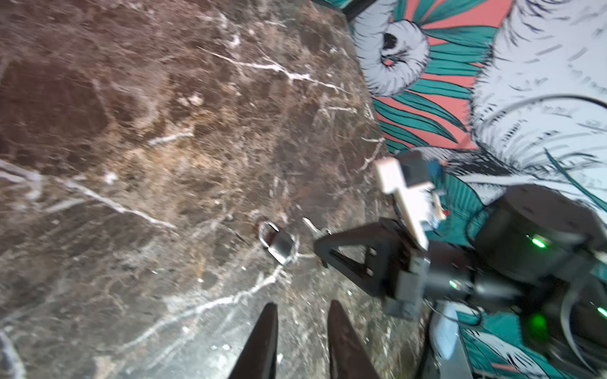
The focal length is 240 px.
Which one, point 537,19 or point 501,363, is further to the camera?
point 501,363

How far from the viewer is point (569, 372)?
8.02 inches

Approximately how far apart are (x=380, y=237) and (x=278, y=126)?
0.191m

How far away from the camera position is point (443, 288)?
0.790 ft

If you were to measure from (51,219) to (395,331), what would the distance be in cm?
50.5

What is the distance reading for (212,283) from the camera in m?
0.232

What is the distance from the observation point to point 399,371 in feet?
1.460

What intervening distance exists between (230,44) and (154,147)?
164 millimetres

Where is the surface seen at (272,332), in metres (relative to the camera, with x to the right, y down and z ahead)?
(-0.010, 0.043, 0.079)

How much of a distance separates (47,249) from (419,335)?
0.613m

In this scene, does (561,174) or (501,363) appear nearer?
(561,174)

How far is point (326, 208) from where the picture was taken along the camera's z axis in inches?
14.87

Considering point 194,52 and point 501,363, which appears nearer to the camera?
point 194,52

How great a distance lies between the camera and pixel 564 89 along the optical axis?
1.443ft

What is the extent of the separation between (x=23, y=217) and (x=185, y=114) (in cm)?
13.8

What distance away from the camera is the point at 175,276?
0.688ft

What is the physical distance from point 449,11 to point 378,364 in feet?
2.151

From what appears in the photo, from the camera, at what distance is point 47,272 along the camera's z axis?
15.6cm

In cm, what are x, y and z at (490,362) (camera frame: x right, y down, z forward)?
(51.6, 44.5, 69.6)

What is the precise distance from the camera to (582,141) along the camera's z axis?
448 mm

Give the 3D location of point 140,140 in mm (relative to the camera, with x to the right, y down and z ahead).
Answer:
(-143, -40, 205)

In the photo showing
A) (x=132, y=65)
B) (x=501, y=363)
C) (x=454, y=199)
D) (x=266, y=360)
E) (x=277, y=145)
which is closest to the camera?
(x=266, y=360)

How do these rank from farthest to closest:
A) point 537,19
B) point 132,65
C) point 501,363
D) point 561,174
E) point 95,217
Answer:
point 501,363 → point 561,174 → point 537,19 → point 132,65 → point 95,217
